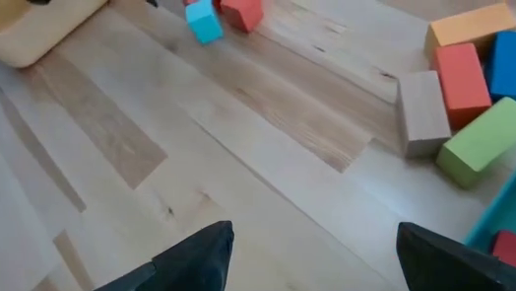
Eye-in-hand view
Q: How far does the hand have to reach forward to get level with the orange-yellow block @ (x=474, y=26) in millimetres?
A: about 189 millimeters
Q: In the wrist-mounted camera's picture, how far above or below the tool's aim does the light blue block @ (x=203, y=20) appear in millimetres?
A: 97 millimeters up
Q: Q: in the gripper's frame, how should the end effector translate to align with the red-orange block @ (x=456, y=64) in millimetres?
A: 122 millimeters right; 53 millimeters up
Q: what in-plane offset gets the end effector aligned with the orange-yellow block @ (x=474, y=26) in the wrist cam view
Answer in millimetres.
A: 143 millimeters right; 82 millimeters up
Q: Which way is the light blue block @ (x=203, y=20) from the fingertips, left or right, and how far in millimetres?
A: 100 millimeters left
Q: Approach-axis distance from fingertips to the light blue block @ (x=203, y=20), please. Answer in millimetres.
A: about 288 millimeters
